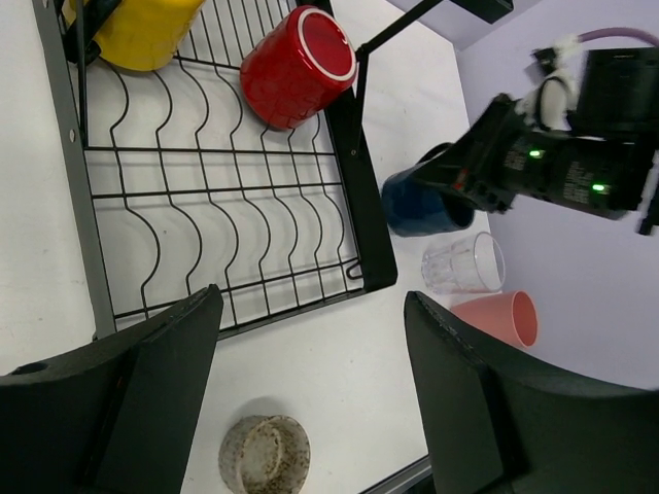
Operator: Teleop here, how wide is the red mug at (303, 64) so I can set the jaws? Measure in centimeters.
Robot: approximately 11.5 cm
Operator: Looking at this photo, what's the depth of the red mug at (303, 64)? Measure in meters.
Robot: approximately 0.350 m
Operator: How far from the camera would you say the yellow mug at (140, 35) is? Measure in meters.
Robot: approximately 0.296 m
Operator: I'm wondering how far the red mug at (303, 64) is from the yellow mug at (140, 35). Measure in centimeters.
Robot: approximately 12.9 cm
